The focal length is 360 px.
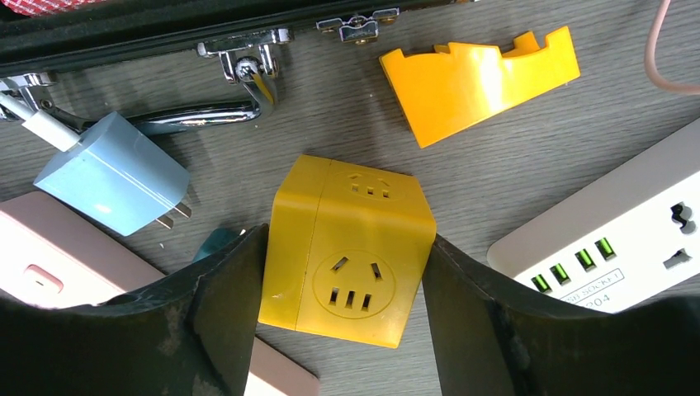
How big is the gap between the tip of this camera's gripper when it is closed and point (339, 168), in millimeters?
34

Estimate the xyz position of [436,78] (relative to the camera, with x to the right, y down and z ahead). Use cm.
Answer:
(3.1, -4.5, 13.2)

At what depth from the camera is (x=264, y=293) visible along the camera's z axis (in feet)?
0.437

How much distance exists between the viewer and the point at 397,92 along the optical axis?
135mm

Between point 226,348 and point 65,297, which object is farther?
point 65,297

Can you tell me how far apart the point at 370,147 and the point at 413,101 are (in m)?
0.043

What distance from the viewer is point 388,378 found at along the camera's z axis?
23.1 centimetres

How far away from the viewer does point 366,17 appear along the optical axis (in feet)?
0.396

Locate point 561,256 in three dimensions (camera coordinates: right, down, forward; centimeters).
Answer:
(9.5, 2.6, 16.0)

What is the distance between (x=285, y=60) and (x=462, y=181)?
4.06 inches

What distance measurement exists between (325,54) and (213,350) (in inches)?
4.99

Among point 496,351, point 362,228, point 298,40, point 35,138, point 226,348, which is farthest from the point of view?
point 35,138

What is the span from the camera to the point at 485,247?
19.3 cm

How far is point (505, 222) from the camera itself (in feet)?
0.614

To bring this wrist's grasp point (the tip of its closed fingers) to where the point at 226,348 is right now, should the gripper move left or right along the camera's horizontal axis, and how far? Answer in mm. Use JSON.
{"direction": "left", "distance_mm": 32}

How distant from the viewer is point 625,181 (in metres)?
0.164

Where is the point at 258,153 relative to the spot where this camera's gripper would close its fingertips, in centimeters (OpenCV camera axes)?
(-4.3, -4.0, 2.8)

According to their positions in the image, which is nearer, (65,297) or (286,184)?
(286,184)

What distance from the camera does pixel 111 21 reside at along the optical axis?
12.3cm

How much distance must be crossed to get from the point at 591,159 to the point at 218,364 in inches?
7.21

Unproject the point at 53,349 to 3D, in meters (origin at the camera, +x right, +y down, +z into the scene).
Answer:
(-0.038, 0.019, 0.046)

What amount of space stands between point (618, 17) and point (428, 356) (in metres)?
0.201

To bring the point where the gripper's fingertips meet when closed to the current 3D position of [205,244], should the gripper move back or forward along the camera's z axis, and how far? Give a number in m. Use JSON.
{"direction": "forward", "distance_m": 0.028}

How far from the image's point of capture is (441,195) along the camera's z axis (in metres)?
0.183

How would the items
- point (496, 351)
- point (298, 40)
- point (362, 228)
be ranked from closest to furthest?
point (496, 351)
point (362, 228)
point (298, 40)

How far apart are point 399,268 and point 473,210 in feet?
0.246

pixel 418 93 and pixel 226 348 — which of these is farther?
pixel 418 93
